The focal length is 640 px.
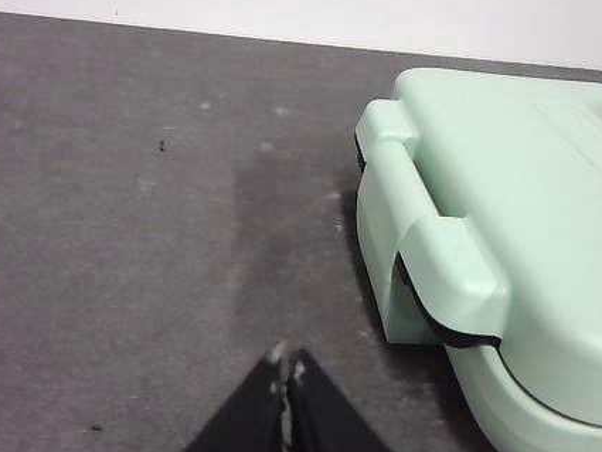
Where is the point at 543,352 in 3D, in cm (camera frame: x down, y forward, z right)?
(4.1, 21.0, 7.8)

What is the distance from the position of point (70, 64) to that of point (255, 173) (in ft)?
0.778

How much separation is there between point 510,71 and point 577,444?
567 mm

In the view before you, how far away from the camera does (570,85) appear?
0.403 metres

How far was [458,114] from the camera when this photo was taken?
13.34 inches

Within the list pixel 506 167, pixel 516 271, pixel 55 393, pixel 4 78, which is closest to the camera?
pixel 516 271

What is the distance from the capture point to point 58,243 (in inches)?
13.55

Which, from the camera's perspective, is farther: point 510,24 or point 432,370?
point 510,24

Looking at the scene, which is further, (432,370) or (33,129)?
(33,129)

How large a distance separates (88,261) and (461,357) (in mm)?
194

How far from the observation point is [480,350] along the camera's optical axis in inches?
9.34

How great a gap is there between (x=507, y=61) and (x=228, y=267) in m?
0.530

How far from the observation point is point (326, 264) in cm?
36.1

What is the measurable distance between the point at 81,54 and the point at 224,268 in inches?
13.46

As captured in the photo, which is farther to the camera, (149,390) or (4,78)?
(4,78)

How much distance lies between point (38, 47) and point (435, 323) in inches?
19.53

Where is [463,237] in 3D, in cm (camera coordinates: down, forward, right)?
(0.4, 25.2, 6.3)

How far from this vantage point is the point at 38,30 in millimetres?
632

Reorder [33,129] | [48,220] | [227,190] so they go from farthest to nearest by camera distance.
[33,129] → [227,190] → [48,220]

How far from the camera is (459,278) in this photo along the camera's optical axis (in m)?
0.233

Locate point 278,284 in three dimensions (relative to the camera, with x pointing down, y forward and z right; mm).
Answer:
(31, 341, -12)

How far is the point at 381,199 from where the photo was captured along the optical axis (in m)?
0.308

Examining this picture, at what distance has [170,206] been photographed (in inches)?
15.34
